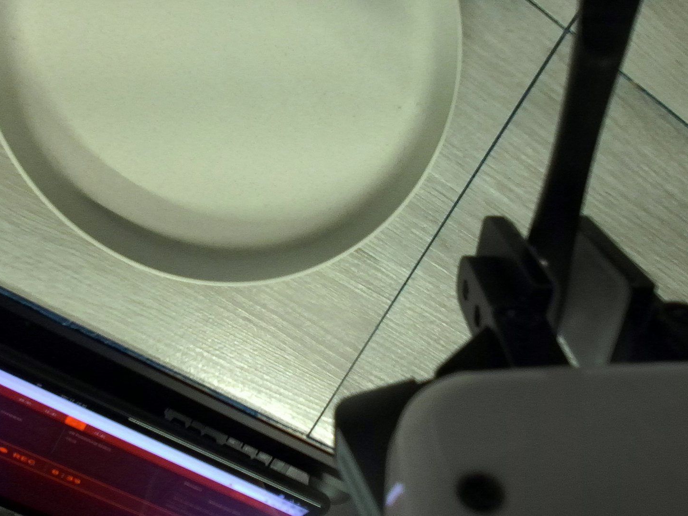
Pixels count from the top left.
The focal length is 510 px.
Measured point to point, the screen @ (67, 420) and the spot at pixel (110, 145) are 174 mm apart.
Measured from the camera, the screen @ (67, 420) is 317 mm away.
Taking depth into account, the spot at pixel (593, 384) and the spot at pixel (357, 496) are 44 mm apart.
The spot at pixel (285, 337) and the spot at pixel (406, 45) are 194 mm apart.
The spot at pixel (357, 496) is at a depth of 92 mm.
